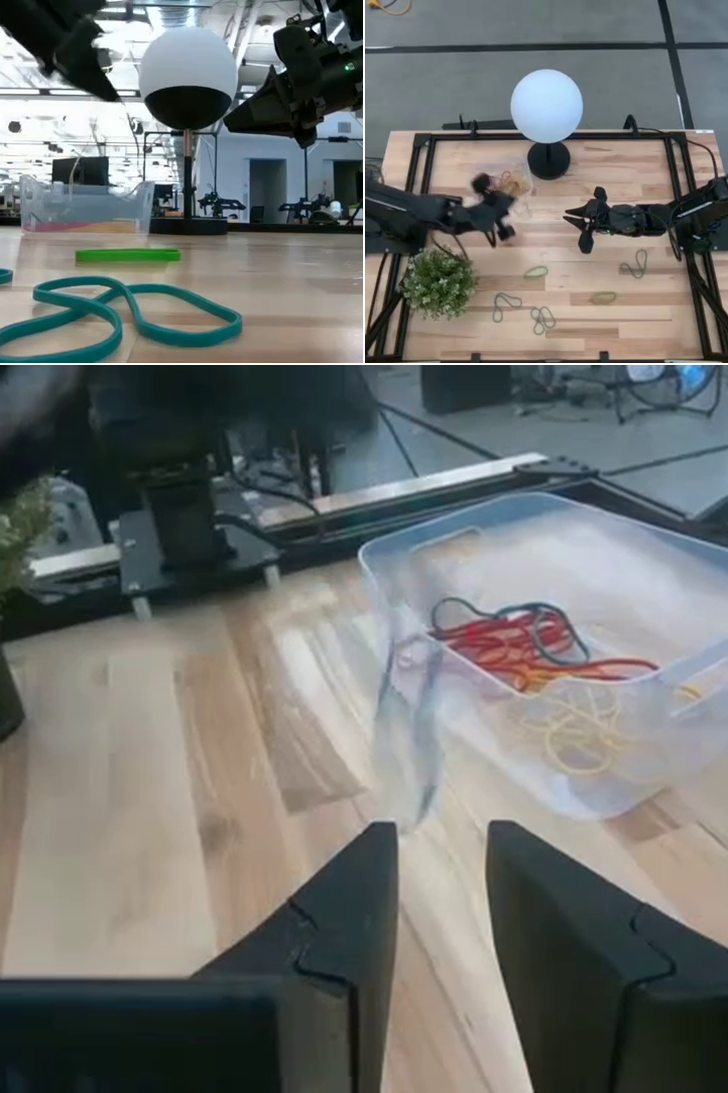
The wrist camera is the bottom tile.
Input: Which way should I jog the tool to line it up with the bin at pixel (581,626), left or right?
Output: Hmm, right.
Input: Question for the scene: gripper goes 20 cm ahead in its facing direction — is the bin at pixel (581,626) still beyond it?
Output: yes
